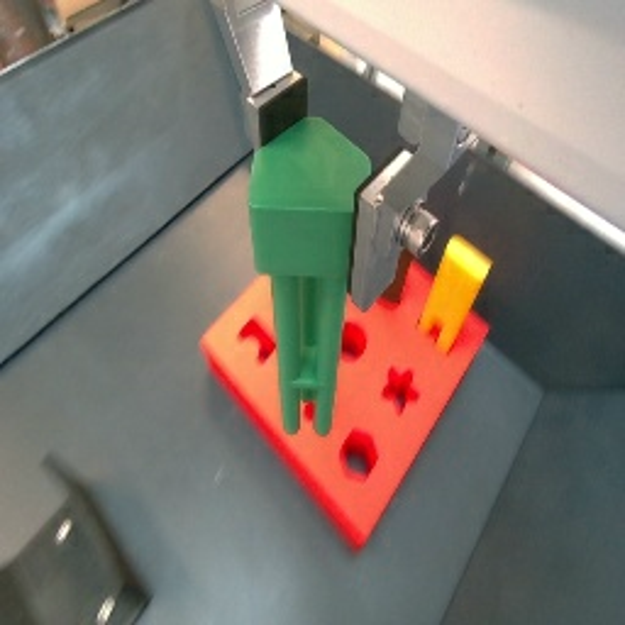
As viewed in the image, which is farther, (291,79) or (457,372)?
(457,372)

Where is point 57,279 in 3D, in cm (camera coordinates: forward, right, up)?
(48.1, -31.6, 3.1)

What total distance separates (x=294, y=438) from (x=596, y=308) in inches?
12.29

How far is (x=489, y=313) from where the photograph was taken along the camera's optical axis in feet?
1.515

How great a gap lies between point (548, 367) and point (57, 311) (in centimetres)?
60.0

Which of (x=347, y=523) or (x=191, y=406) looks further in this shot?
(x=191, y=406)

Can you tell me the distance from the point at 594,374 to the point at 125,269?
573mm

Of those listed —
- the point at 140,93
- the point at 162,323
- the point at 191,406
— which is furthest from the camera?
the point at 140,93

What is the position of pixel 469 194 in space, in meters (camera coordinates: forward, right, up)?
(0.418, 0.182, 0.098)

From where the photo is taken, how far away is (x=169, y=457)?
414mm

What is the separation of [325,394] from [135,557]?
28.9 cm

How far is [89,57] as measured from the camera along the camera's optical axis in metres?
0.496

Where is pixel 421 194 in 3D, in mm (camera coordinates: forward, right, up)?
(105, 32, 25)

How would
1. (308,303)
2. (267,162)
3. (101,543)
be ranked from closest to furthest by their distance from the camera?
(267,162)
(308,303)
(101,543)

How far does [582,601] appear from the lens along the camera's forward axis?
294 mm

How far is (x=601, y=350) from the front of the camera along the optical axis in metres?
0.384

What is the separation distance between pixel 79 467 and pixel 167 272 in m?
0.208

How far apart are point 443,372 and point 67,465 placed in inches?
16.24

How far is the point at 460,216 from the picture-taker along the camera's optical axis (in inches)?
17.28

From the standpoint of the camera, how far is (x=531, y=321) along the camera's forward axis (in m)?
0.426

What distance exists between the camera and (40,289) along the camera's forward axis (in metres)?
0.472

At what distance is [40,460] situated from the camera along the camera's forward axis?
1.347ft

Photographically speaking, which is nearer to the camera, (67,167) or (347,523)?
(347,523)
